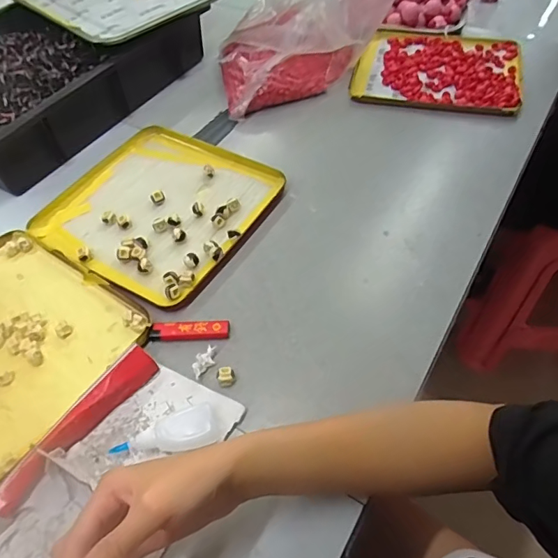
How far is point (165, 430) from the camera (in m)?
0.398
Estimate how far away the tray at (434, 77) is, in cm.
72.7
